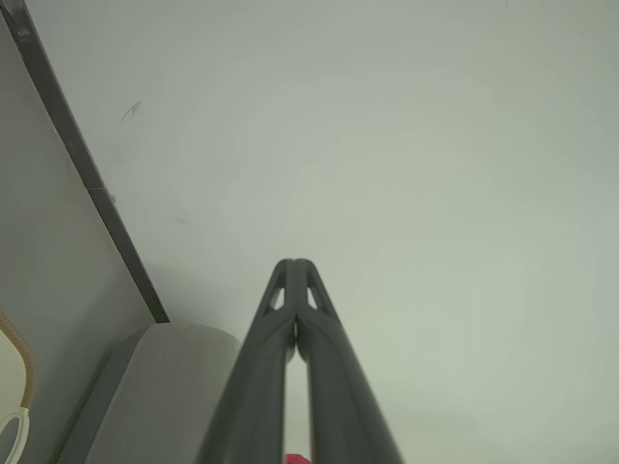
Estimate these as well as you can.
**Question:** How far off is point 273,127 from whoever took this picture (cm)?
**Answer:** 64.4 cm.

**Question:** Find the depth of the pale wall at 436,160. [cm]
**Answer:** 64.0 cm.

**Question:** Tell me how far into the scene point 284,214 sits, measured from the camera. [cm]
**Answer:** 73.6 cm.

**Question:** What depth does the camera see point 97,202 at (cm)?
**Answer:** 71.6 cm.

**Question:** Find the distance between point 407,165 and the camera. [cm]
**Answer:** 67.6 cm.

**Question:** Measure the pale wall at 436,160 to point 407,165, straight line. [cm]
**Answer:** 5.8 cm.

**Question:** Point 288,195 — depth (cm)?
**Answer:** 71.4 cm.

